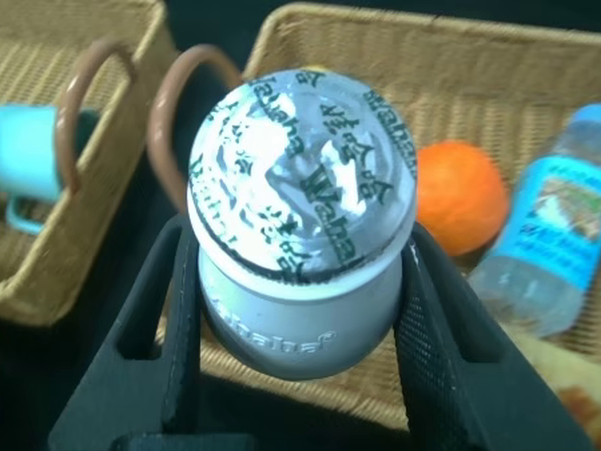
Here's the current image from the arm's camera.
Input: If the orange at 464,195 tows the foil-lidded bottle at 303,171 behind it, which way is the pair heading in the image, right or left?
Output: Right
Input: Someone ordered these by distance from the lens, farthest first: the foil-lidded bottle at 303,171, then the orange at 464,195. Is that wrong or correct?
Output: Wrong
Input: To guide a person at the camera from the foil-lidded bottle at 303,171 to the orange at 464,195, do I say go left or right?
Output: Right
